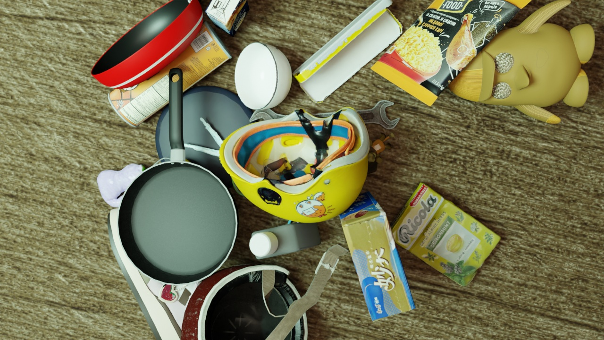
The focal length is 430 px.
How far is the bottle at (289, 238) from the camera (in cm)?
73.2
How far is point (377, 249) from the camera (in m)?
0.69
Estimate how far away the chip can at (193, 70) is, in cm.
77.0
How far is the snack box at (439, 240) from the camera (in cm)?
79.9
